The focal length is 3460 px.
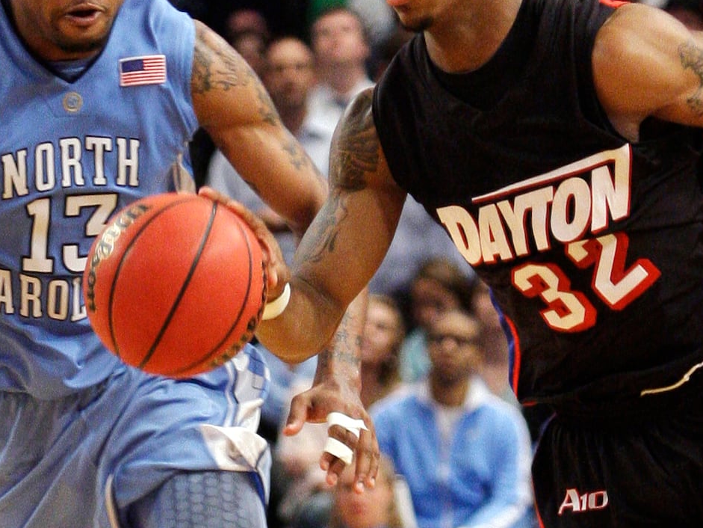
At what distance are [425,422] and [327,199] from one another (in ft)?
20.2

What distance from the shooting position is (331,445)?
6993 mm

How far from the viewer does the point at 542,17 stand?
717 cm

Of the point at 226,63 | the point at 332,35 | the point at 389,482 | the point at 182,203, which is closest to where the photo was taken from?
the point at 182,203

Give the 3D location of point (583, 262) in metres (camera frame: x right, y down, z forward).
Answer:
(0.48, 0.00, 7.19)

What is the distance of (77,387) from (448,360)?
5817 mm

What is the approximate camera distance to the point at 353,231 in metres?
7.56

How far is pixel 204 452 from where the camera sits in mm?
7646

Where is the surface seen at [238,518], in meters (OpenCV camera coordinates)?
(-0.25, 0.55, 7.53)

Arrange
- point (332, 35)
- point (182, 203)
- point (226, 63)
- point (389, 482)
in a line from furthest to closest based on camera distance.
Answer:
point (332, 35) > point (389, 482) > point (226, 63) > point (182, 203)

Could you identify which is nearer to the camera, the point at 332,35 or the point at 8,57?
the point at 8,57

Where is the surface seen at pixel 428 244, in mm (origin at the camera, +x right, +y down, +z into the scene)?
(356, -88, 16014)

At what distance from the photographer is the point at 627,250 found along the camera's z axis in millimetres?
7146

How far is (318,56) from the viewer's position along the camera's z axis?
55.7 ft

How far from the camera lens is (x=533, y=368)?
7546mm

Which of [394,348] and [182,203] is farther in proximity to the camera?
[394,348]

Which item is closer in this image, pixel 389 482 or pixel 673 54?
pixel 673 54

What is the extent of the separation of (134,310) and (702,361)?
1252mm

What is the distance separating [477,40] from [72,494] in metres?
1.57

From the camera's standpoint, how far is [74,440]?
7979 mm

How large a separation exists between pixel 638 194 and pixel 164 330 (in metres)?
1.05

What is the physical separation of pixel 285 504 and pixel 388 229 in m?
6.35

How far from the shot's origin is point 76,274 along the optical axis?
788 cm
